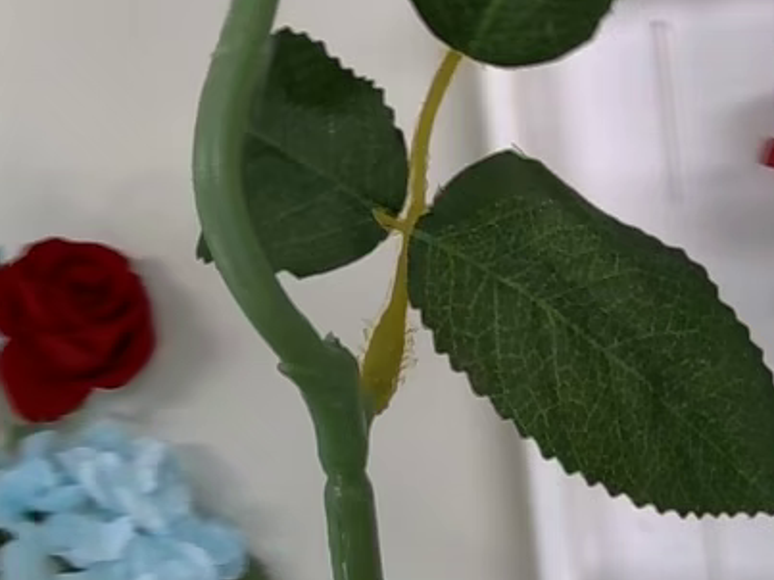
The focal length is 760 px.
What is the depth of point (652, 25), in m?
0.306
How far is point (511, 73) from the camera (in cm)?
30.0
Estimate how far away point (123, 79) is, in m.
0.414
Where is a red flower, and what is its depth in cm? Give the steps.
Pixel: (66, 321)
Edges: (29, 248), (98, 386)
Size in the image = √((98 - 29)² + (386 - 248)²) = 154 px
Real size ≈ 7.9 cm
Distance from the camera = focal length · real size / size in the image = 760 · 7.9 / 154 = 39.0 cm
